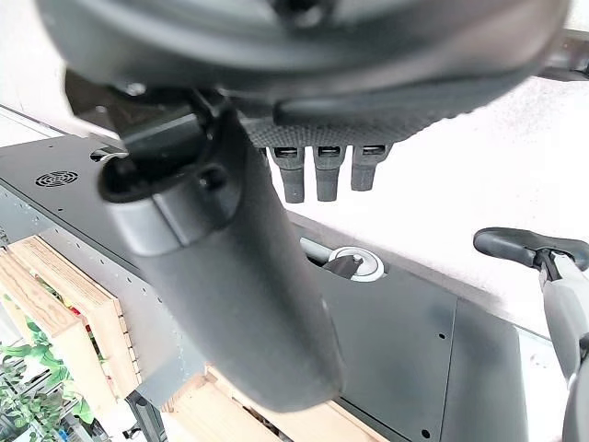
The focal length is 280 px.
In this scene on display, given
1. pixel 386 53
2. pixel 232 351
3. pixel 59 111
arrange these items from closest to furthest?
pixel 386 53
pixel 232 351
pixel 59 111

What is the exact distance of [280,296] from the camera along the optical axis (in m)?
0.08

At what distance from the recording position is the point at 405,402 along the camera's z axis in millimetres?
421

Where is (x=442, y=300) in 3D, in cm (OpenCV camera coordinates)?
(32.3, 16.1, 60.5)

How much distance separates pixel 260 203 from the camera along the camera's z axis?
6.6 centimetres

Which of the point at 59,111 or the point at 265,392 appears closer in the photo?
the point at 265,392

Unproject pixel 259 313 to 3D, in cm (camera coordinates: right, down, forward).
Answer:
(-0.9, 2.2, 7.1)

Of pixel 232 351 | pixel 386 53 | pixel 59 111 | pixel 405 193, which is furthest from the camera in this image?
pixel 59 111

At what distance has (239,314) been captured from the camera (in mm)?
69

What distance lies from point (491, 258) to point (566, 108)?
0.28 m

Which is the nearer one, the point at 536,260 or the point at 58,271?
the point at 536,260

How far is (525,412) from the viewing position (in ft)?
1.48

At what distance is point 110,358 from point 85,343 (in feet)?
0.36

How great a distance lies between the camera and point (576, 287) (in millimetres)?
399

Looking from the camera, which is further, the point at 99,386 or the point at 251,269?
the point at 99,386

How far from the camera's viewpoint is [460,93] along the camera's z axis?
5.6cm

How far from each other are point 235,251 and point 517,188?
606 mm

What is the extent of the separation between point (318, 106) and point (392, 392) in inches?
19.26

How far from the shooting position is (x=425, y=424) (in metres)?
0.40

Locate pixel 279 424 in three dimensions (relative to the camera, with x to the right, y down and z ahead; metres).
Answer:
(-0.019, 0.263, 0.369)

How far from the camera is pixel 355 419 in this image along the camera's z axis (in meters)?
0.38

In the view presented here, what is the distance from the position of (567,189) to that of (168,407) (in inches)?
27.63

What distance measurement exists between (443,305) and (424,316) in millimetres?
62
